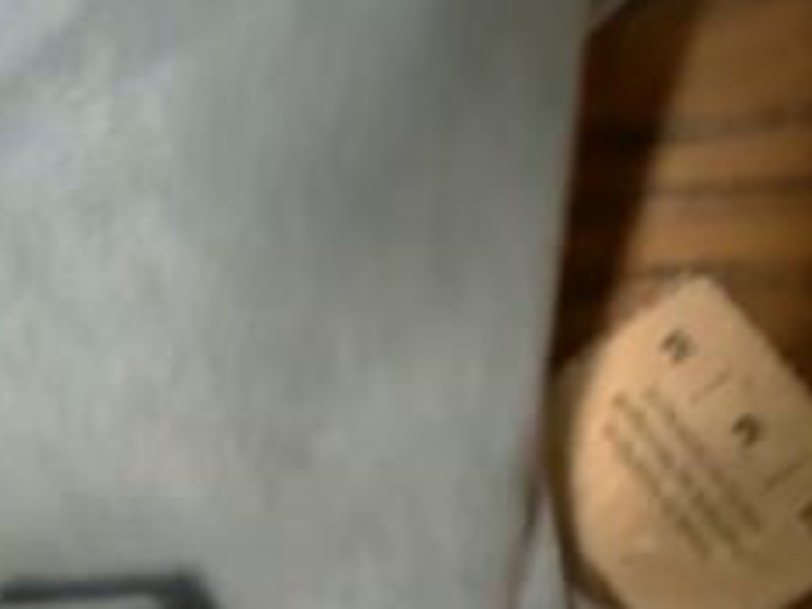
Please report the distance between the lens and the small white tag at (726, 498). A rough figure will do. 9 cm
Would the small white tag at (726, 498) make it through a 0.9 cm-wide passage? Answer yes or no. No
